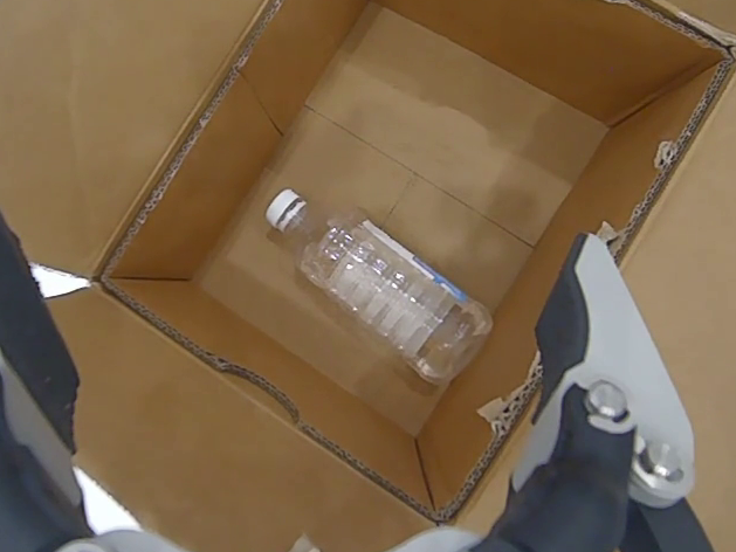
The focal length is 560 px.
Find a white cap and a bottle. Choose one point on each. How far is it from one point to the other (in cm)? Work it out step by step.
White cap: at (284, 200), depth ≈ 42.7 cm
Bottle: at (404, 303), depth ≈ 40.1 cm
Gap in the image plane ≈ 11.3 cm
Depth gap = 42.7 − 40.1 = 2.6 cm
Straight-line distance = √(gap in the image plane² + depth gap²) = √(11.3² + 2.6²) = 11.6 cm
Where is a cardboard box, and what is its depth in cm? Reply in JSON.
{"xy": [472, 33], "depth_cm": 43.3}
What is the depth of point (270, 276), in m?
0.463
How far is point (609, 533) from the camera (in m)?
0.070
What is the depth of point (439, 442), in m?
0.369
